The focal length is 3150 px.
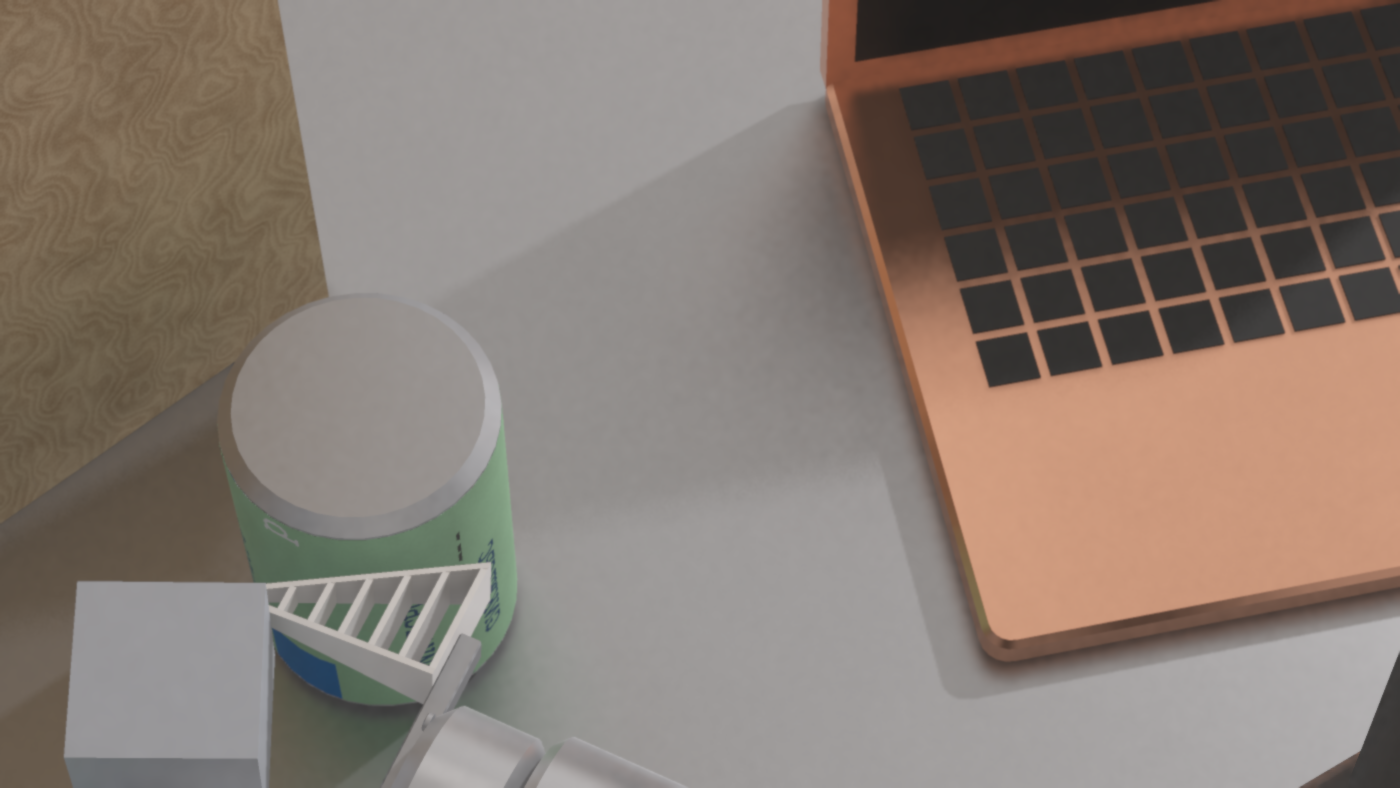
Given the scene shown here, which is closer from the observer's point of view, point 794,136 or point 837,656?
point 837,656

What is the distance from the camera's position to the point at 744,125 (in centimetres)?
99.7

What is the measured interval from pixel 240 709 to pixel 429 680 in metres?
0.05

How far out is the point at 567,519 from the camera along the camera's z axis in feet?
3.04

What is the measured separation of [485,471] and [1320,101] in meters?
0.33

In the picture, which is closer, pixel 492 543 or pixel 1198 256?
pixel 492 543

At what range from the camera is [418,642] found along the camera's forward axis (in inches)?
30.63

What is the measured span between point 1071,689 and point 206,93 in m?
0.29

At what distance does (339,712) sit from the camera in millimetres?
893

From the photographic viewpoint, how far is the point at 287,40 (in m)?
1.01

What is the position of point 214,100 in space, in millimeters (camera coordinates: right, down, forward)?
(-131, -79, 847)

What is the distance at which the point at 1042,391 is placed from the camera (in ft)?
3.07

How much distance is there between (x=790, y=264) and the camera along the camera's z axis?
3.185 ft

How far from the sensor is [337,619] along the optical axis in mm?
844

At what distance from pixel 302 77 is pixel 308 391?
213mm

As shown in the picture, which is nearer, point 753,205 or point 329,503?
point 329,503

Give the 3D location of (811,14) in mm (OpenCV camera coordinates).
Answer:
(36, -123, 1019)
